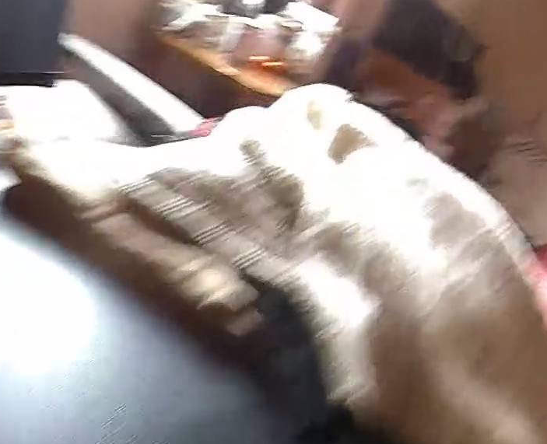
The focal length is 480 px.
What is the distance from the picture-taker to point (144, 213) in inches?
16.09

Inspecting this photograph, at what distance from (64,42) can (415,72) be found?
180.3 cm

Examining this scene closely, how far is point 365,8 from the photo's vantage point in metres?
1.827

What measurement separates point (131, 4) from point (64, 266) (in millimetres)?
1153

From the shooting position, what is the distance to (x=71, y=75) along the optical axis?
940 millimetres

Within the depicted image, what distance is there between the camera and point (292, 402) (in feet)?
1.169

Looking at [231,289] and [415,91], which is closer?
[231,289]

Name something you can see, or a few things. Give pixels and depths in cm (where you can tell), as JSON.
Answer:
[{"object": "beige knit sweater", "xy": [382, 280]}, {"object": "cluttered wooden desk", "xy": [243, 61], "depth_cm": 134.4}]

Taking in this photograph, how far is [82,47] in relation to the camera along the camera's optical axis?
38.59 inches

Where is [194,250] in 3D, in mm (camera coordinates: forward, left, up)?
(409, 68, -24)

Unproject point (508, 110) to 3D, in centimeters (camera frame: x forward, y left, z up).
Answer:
(267.3, -144.5, 75.8)

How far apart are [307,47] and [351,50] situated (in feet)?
2.021

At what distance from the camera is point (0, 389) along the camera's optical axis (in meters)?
0.246

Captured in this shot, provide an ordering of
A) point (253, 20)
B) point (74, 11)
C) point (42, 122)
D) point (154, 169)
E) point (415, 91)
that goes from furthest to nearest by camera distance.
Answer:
point (415, 91) > point (253, 20) > point (74, 11) > point (42, 122) > point (154, 169)

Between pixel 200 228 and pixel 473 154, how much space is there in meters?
2.749

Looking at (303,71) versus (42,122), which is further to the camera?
(303,71)

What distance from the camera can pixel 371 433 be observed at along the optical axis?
358 mm

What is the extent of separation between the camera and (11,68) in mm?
818
